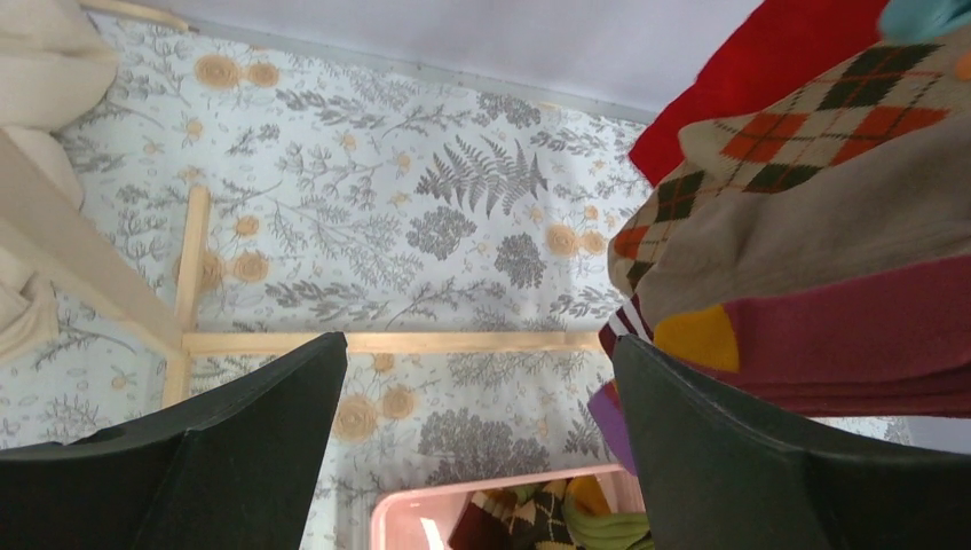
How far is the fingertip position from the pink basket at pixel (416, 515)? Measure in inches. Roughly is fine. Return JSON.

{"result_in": 13}

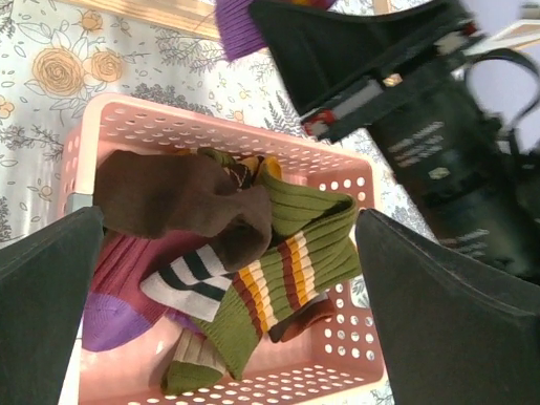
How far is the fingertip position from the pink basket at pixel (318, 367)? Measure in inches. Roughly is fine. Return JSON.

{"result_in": 14}

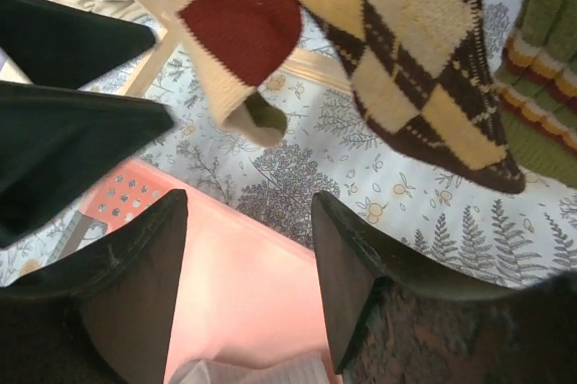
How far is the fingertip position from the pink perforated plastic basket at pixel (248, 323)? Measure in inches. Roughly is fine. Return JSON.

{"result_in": 9}

